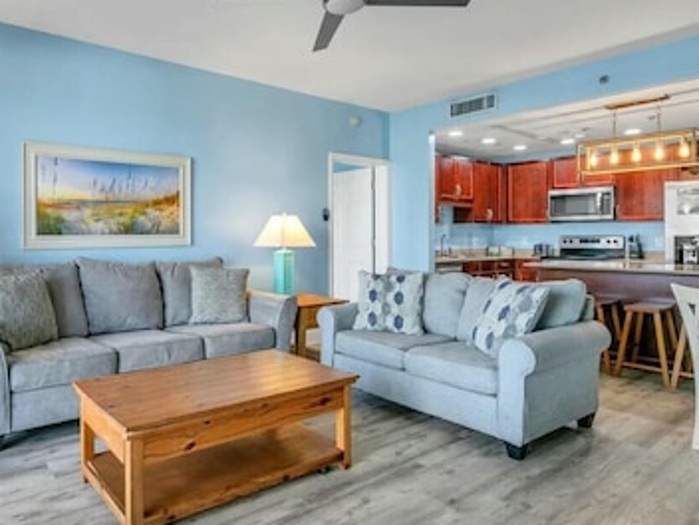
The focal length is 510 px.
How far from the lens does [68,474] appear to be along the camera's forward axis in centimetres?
231

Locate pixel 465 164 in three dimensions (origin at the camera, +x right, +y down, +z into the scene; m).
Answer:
(1.56, -1.44, 7.78)

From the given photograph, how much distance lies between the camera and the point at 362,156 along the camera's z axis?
5875 mm

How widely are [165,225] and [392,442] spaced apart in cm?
246

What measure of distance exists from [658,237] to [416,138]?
3.86 metres

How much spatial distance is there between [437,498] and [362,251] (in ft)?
13.2

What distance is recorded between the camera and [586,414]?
11.0ft

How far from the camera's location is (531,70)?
4.79 m

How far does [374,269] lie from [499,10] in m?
3.20

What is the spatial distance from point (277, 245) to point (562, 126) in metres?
3.51

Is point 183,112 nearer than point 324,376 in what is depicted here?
No

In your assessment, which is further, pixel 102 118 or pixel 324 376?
pixel 102 118

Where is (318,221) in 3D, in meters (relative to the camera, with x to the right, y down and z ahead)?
(-0.38, -0.44, 5.43)

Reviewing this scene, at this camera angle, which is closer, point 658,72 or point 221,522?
point 221,522

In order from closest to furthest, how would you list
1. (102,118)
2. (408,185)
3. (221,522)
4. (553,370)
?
(221,522), (553,370), (102,118), (408,185)

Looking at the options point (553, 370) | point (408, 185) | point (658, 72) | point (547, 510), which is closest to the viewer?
point (547, 510)

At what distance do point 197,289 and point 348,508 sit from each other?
214 cm

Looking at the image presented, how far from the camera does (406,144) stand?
600 cm

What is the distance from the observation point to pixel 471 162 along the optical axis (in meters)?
7.96

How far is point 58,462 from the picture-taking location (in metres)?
2.42

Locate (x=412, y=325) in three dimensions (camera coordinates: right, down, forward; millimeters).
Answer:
(385, 426, 3716)

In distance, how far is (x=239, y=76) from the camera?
4.57 metres

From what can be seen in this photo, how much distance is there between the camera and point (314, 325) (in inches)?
179
